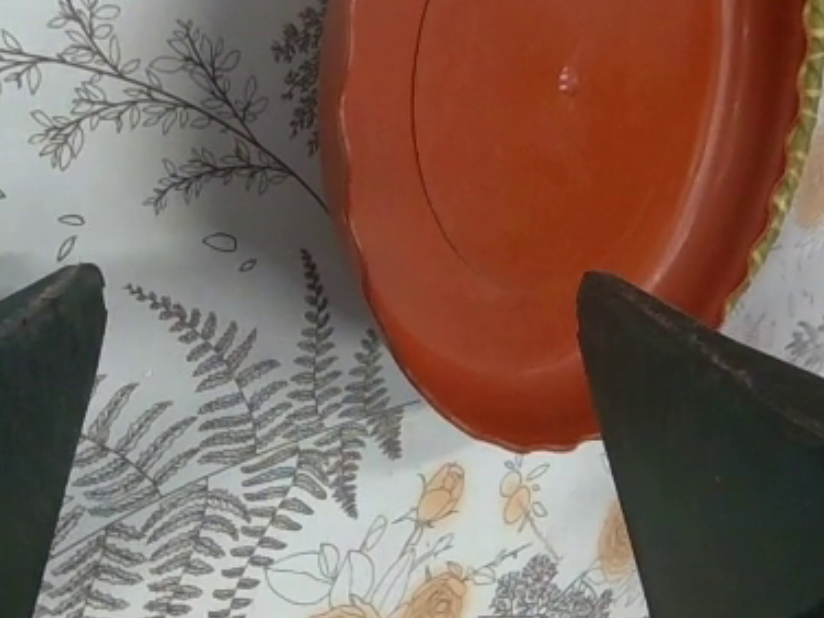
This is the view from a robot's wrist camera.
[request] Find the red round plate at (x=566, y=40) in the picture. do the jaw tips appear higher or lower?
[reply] The jaw tips are lower in the picture.
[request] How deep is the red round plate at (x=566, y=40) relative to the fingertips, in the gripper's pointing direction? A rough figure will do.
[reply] About 0.08 m along the axis.
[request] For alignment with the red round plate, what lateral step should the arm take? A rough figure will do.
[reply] That's 0.05 m right.
